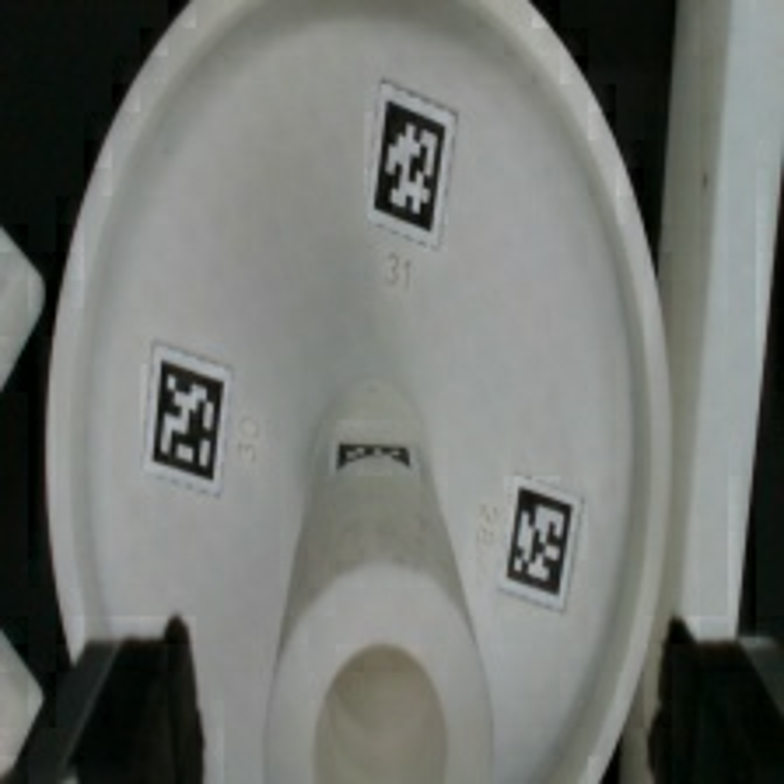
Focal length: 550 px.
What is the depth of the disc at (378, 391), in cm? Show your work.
True size ≈ 19.4 cm
Endpoints: (50, 391), (663, 391)
Apparent size = 663 - 50 = 613 px
Depth = focal length × true size / apparent size = 550 × 19.4 / 613 = 17.4 cm
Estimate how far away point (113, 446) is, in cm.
18.3
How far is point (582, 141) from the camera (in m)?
0.177
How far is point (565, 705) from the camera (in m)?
0.209
